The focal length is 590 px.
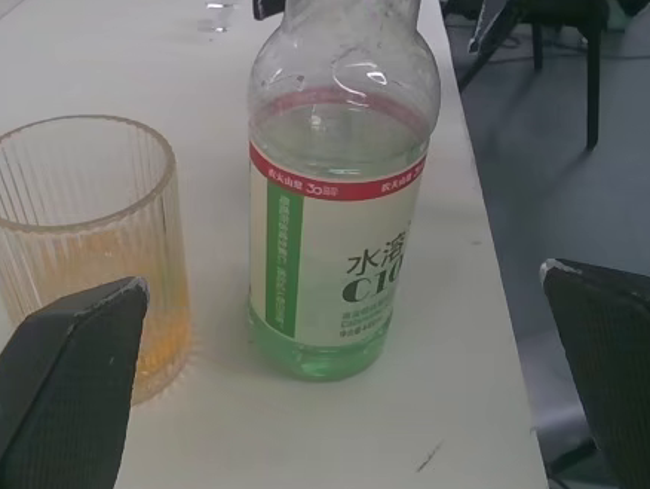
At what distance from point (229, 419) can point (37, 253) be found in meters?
0.10

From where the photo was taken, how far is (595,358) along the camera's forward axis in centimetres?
8.7

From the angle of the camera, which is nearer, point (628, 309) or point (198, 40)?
point (628, 309)

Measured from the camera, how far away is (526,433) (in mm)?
227

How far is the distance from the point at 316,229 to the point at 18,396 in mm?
133

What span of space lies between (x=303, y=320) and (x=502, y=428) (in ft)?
0.29

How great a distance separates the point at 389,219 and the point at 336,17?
0.212ft

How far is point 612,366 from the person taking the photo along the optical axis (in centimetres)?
8.3

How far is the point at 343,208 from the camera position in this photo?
18.3 cm

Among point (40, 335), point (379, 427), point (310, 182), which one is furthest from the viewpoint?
point (379, 427)

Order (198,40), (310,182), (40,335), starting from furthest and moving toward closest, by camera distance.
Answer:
(198,40) > (310,182) > (40,335)

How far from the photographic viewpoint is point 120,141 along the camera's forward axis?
21.7 cm

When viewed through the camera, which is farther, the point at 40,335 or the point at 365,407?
the point at 365,407

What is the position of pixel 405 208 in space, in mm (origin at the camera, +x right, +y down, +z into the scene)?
(26, -12, 196)

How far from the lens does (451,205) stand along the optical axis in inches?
13.00

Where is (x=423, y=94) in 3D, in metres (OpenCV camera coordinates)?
(0.029, -0.045, 0.176)

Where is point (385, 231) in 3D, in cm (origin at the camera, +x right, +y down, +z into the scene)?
(1.9, -0.4, 19.4)

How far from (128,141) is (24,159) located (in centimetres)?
3.7

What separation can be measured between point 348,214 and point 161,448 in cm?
11.1

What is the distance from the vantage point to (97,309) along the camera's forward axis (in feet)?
0.25

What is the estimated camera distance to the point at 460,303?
0.28 m

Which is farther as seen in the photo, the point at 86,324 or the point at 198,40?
the point at 198,40

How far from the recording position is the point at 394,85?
0.17 metres
